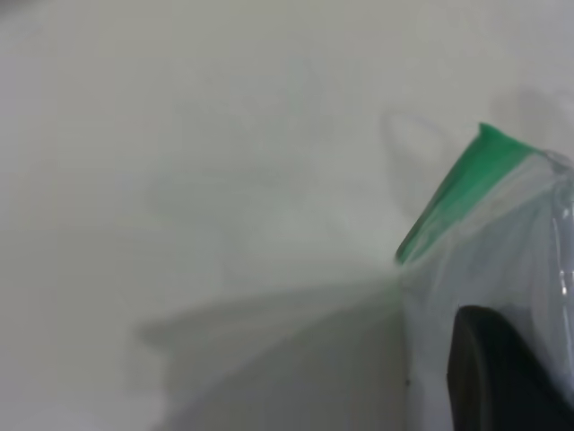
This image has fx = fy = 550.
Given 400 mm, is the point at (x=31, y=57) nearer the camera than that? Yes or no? yes
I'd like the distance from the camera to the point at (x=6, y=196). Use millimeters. 225 mm
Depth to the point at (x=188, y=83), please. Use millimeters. 277 mm
